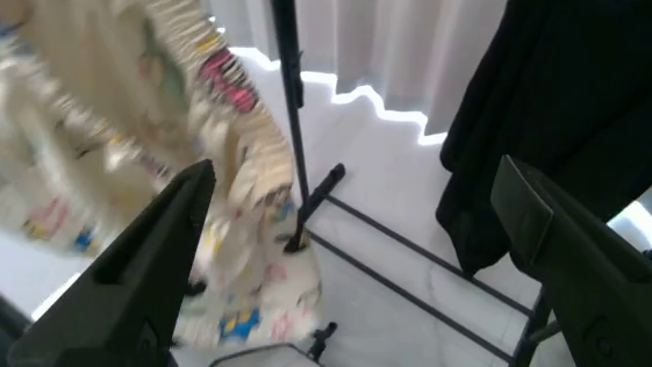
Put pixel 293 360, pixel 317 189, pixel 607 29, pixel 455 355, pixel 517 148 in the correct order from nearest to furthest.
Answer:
pixel 607 29, pixel 517 148, pixel 293 360, pixel 455 355, pixel 317 189

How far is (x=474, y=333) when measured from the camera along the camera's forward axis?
1.01 metres

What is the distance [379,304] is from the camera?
1070 millimetres

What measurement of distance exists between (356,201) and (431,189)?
0.26 meters

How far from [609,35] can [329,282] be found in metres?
0.91

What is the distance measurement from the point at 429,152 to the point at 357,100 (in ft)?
1.14

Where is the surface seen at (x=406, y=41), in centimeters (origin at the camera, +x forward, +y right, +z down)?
(126.1, 27.2, -48.2)

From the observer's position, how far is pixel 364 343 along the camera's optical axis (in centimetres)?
101.7

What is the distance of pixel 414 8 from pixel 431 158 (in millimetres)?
494

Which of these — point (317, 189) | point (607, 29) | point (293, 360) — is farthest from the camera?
point (317, 189)

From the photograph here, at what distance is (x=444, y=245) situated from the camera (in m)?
1.16

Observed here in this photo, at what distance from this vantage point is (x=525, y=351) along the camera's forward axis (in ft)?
3.16

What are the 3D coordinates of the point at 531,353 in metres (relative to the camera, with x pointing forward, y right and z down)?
(0.958, 0.527, 0.436)

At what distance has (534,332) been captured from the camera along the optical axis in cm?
93.2

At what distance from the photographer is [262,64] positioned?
1.59 metres

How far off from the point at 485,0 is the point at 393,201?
64.5 cm

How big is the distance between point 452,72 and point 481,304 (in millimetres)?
741

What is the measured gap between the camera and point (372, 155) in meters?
1.33

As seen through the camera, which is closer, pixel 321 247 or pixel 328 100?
pixel 321 247

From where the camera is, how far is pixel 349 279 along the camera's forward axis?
111.2cm

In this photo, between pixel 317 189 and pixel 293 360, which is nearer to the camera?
pixel 293 360

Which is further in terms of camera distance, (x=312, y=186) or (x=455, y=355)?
(x=312, y=186)

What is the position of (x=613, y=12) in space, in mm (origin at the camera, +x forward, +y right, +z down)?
(339, 265, -158)
